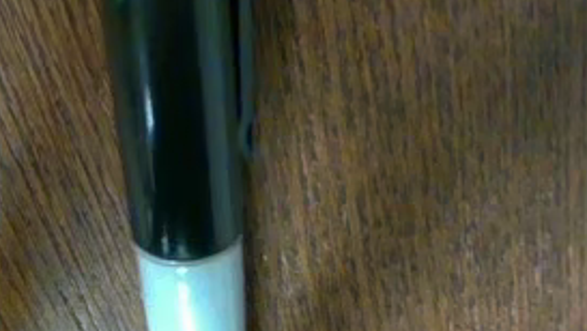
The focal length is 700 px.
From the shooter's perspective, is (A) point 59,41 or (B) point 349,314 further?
(B) point 349,314

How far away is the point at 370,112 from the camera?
9.1 cm

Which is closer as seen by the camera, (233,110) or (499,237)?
(233,110)

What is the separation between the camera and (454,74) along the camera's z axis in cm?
9.3

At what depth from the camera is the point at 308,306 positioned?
10.1cm

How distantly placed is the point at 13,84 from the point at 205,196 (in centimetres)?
2.6

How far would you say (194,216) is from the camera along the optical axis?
7.6 cm

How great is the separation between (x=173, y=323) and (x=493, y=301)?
0.052m

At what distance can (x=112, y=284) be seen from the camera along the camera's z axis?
91 millimetres

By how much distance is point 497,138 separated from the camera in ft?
0.324

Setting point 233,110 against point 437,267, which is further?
point 437,267

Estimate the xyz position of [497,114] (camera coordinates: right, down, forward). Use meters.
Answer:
(0.025, -0.006, 0.097)

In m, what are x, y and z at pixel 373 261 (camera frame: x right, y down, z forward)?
(0.010, 0.013, 0.101)

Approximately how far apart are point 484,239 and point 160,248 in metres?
0.050

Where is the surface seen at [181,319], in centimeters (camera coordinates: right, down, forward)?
(-1.3, 1.8, 8.1)

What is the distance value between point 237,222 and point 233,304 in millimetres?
10

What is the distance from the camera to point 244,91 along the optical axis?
0.258 ft

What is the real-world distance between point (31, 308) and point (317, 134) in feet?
0.144

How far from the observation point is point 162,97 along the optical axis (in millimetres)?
71

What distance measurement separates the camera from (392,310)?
0.106m
